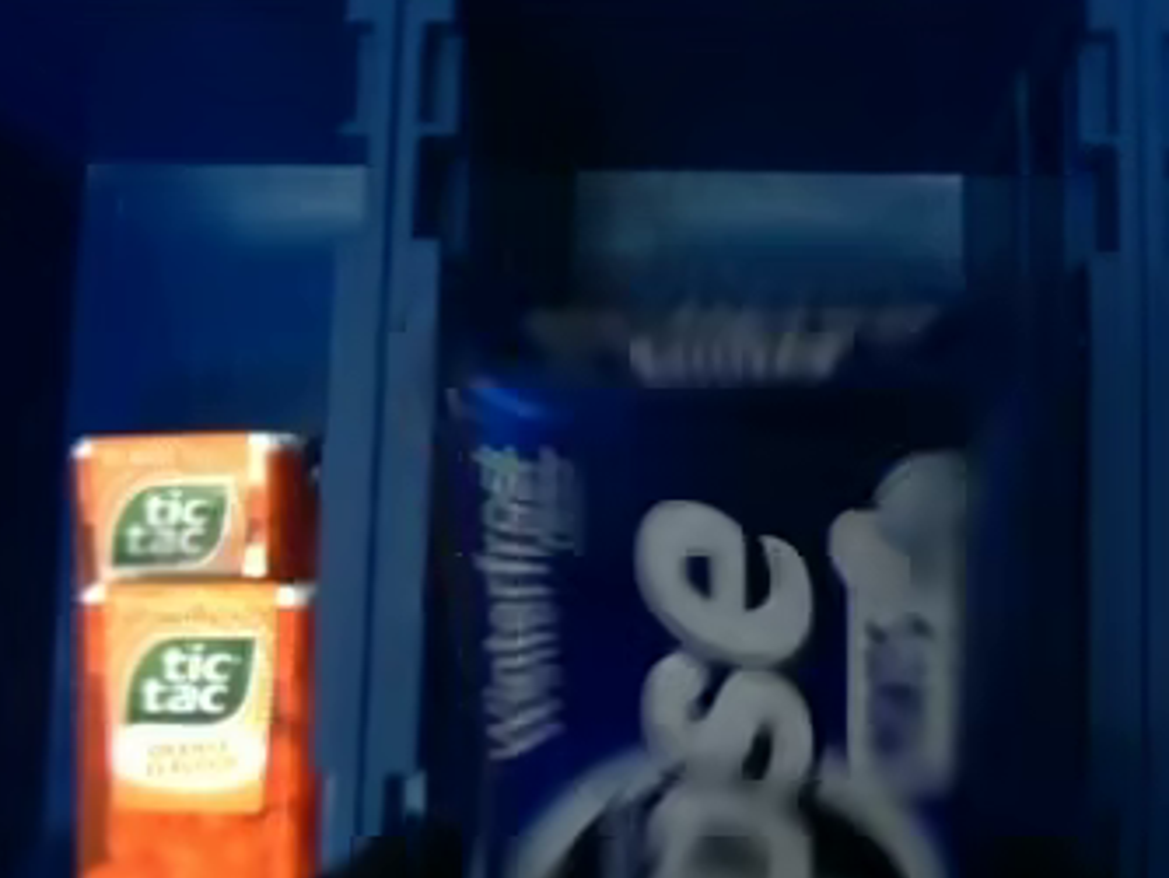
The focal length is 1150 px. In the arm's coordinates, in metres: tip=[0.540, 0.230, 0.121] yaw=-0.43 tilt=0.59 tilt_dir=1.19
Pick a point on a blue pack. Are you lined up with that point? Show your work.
Blue pack: at (743, 743)
Spot straight below the gripper: (739, 820)
Gap right in the picture ≈ 0.001 m
Gap up in the picture ≈ 0.008 m
Picture right, in the arm's axes = (cos(yaw), sin(yaw)) = (cos(-0.43), sin(-0.43)) = (0.909, -0.417)
Picture up, in the arm's axes = (-sin(yaw), cos(yaw)) = (0.417, 0.909)
Move = gap right · picture right + gap up · picture up = 0.001 · (0.909, -0.417) + 0.008 · (0.417, 0.909) = (0.004, 0.007) m
New position = tip + move = (0.540, 0.230) + (0.004, 0.007) = (0.544, 0.237) m
Length of the move = √(0.004² + 0.007²) = 0.008 m
Lined up (within 0.02 m)? 0.008 < 0.02, so yes
